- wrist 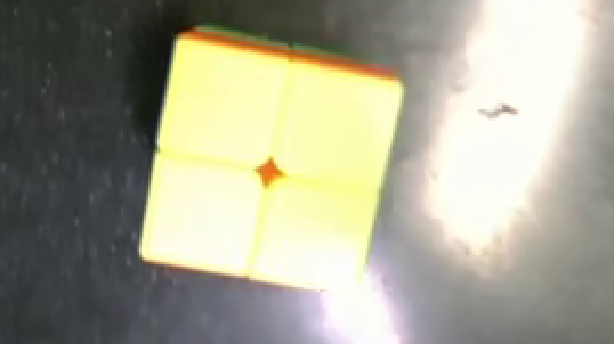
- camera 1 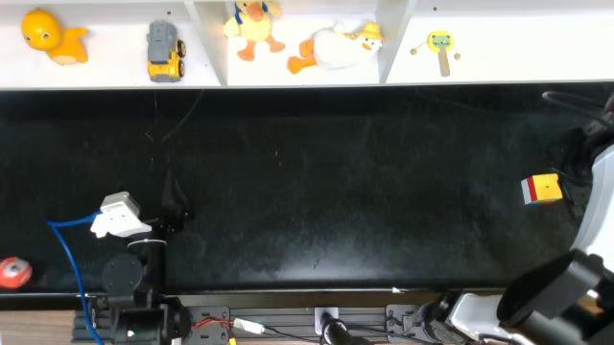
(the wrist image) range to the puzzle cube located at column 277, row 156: 16.9 centimetres
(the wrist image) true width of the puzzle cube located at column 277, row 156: 5.2 centimetres
